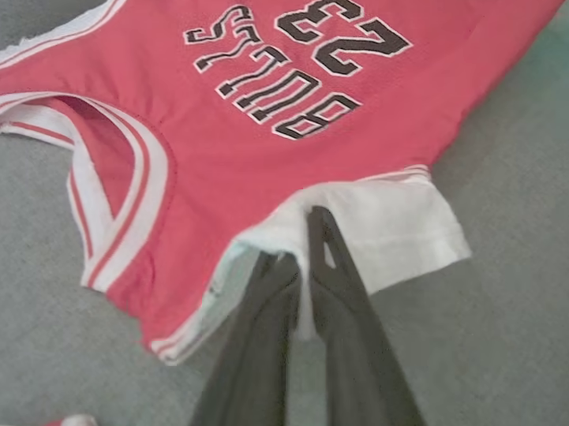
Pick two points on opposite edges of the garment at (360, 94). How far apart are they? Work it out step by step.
Actual size ≈ 34.8 cm
Opposite edges: (71, 199), (540, 29)
Apparent size = √((540 − 71)² + (199 − 29)²) = 499 px
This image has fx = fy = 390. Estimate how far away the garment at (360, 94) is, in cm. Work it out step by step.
Distance from the camera = focal length × actual size ÷ apparent size = 390 × 34.8 ÷ 499 = 27.2 cm
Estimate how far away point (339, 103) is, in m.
0.28
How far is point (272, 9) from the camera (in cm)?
33.2
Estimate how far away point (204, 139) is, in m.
0.25
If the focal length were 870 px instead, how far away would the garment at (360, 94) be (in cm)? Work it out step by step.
Distance from the camera = focal length × actual size ÷ apparent size = 870 × 34.8 ÷ 499 = 60.7 cm
